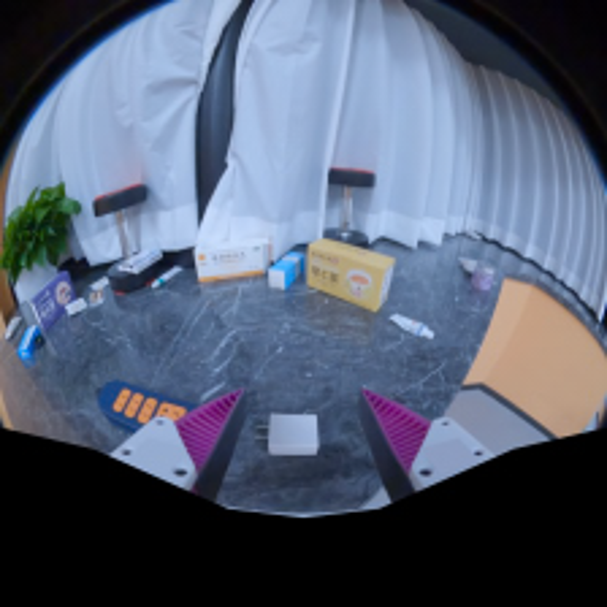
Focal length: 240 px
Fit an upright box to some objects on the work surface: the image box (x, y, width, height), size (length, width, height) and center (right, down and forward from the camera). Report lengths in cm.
- white power adapter: [268, 415, 52, 40]; [5.1, 3.9, 3.0]; [-1.1, 14.6, 22.6] cm

